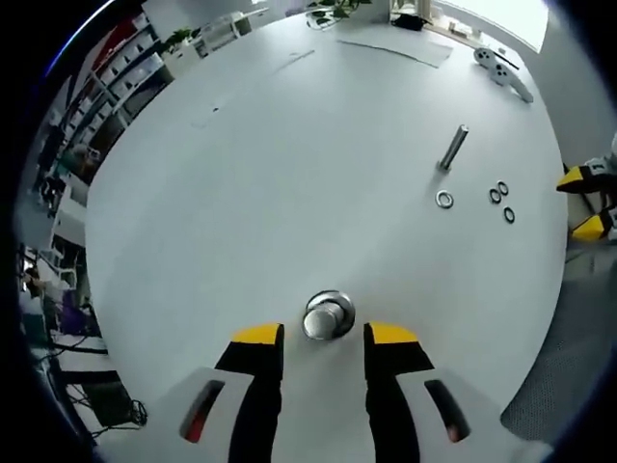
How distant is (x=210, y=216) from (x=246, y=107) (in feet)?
0.630

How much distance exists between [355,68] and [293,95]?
133mm

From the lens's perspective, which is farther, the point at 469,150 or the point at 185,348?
the point at 469,150

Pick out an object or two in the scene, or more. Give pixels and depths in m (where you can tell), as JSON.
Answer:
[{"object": "white table", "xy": [241, 194], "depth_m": 0.206}, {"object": "short metal stud", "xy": [328, 315], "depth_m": 0.093}, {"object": "taller threaded stud", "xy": [453, 147], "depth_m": 0.147}, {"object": "white game controller", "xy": [502, 68]}]

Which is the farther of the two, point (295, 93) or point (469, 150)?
point (295, 93)

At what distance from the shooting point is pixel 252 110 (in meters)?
0.257

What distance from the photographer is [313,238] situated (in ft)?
0.585

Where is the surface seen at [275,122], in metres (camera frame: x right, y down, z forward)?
(-0.060, -0.150, 0.238)

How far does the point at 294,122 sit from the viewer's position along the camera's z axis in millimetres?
231

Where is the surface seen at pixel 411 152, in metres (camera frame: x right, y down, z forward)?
(0.098, -0.088, 0.193)

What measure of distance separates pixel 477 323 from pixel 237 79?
553mm

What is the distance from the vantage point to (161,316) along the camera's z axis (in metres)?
0.175

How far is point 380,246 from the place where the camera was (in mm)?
168

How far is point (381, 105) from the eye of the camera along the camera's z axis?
0.733 ft

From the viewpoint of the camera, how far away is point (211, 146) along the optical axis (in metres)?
0.245

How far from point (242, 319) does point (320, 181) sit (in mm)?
150

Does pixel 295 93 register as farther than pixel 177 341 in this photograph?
Yes

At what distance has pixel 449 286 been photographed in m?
0.147
